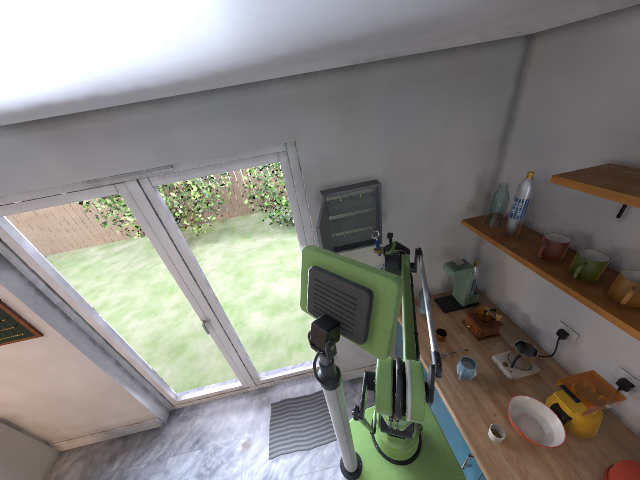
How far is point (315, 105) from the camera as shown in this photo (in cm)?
98.2

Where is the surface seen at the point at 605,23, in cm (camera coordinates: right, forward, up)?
(93.7, 75.7, 71.0)

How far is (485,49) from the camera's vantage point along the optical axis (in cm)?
97.5

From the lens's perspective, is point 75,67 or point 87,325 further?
point 87,325

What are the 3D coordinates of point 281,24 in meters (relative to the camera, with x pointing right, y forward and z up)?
(-0.051, 0.303, 0.283)

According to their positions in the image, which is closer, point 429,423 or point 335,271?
point 335,271

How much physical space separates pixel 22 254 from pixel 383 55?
6.464 feet

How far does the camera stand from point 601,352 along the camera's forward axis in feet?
3.167

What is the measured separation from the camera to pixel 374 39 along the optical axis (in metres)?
0.508

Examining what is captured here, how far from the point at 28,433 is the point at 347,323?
2.995m

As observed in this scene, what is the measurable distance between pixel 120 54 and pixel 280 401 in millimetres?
2401

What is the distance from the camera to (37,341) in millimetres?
1377

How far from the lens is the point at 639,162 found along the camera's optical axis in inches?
29.44

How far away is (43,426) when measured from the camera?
5.873 ft

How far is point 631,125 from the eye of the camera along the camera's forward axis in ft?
2.454

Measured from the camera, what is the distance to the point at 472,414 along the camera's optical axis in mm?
1037

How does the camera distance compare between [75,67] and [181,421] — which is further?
[181,421]

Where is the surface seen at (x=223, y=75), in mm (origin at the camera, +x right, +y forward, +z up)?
(-262, 626, 447)

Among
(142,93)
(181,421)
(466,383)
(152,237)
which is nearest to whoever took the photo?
(142,93)

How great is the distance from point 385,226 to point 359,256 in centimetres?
24.2

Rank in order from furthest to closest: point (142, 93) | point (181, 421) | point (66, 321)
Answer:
point (181, 421) → point (66, 321) → point (142, 93)

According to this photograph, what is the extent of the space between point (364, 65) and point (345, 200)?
22.53 inches

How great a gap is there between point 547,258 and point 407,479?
102.1 centimetres
